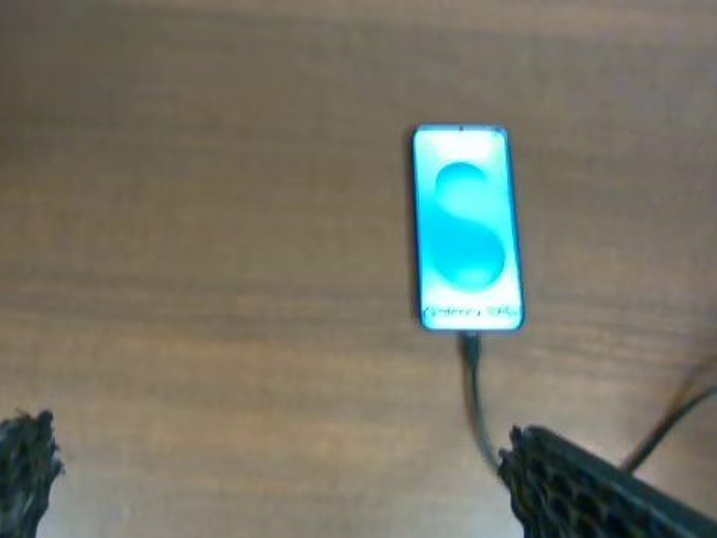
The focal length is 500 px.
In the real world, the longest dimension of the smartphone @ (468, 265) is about 15.9cm.
